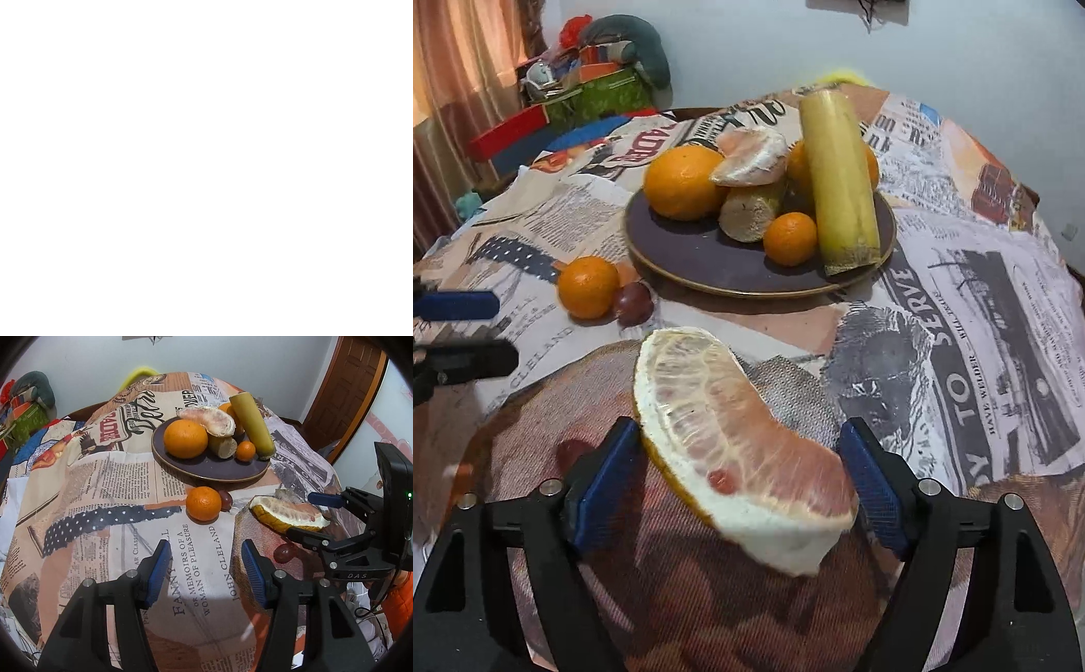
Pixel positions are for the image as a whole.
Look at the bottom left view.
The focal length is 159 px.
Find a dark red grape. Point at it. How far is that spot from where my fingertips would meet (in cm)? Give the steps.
Where the fingertips would meet: at (207, 544), depth ~ 13.1 cm
Dark red grape: at (225, 499), depth ~ 17.8 cm
Forward = object depth - fingertip depth = 17.8 - 13.1 = 4.7 cm
Right of the fingertips ~ 2.1 cm
Down from the fingertips ~ -3.8 cm
Distance = sqrt(forward**2 + right**2 + down**2) = sqrt(4.7**2 + 2.1**2 + (-3.8)**2) = 6.4 cm
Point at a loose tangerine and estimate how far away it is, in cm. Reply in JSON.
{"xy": [203, 503], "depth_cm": 15.4}
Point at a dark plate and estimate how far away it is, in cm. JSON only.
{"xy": [206, 470], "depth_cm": 21.5}
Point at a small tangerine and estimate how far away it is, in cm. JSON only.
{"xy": [246, 451], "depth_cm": 22.4}
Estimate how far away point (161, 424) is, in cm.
25.3
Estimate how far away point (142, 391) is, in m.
0.368
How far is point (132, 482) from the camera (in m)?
0.182
